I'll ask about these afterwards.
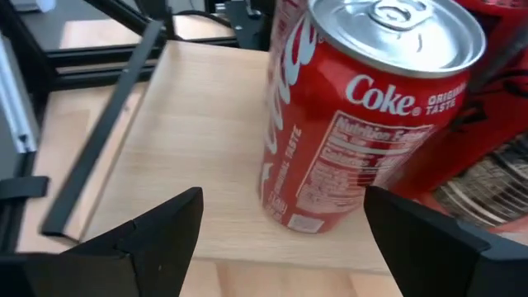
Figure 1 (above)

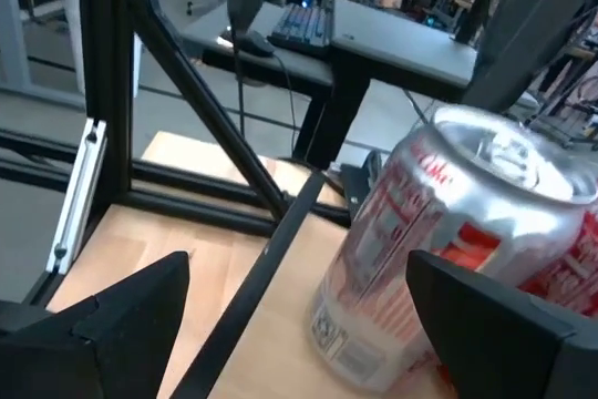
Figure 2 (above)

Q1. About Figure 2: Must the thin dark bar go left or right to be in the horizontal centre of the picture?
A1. Right

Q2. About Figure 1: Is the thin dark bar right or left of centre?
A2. Left

